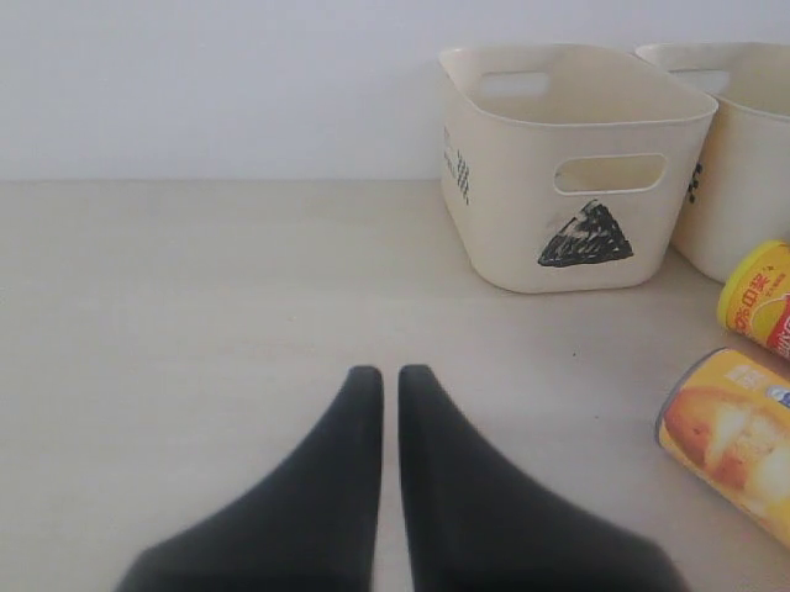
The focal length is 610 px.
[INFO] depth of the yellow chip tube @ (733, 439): 28.9 centimetres
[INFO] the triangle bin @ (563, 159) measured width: 22.4 centimetres
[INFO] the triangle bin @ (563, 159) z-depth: 40.1 centimetres
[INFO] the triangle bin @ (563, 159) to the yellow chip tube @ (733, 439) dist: 19.5 centimetres
